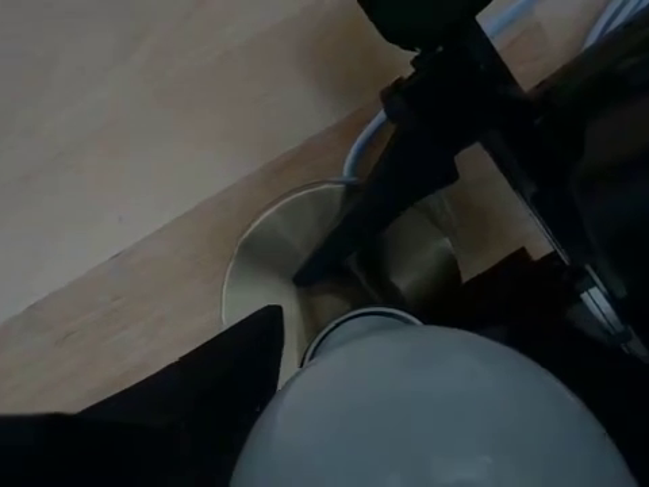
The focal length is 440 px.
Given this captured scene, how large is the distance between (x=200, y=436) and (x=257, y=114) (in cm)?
14.4

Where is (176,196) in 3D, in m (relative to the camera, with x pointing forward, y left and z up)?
(0.188, 0.062, 0.020)

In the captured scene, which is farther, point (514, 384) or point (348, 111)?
point (348, 111)

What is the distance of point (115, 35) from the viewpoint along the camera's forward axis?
0.575 ft

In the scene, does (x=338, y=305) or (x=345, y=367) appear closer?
(x=345, y=367)

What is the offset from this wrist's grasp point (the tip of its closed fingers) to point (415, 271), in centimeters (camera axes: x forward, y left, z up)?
(7.0, -2.1, 0.8)

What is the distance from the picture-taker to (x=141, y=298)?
0.19 meters

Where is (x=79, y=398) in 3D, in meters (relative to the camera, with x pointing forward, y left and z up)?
(0.197, 0.108, -0.068)

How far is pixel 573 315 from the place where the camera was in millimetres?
135

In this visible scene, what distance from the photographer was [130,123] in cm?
18.2

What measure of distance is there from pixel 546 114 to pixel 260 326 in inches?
3.56

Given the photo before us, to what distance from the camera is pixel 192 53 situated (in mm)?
179

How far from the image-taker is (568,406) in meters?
0.06

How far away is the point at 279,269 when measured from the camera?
0.603 ft

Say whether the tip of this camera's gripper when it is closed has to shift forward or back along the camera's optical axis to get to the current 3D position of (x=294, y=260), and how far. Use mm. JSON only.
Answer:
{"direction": "forward", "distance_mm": 75}

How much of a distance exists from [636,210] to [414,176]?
72 millimetres

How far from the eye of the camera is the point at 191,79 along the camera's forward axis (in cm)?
18.0

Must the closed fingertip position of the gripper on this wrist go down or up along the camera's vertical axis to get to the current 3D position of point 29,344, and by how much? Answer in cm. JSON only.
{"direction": "down", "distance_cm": 2.4}

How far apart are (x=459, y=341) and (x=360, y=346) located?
15 millimetres

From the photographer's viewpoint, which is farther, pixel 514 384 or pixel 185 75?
pixel 185 75

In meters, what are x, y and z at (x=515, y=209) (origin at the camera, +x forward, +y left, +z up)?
(0.198, -0.089, 0.016)

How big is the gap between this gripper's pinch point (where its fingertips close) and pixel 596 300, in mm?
76

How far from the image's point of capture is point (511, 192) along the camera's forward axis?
0.20 metres

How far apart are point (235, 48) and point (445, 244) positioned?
11.8cm

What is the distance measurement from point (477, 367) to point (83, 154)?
17.9 cm
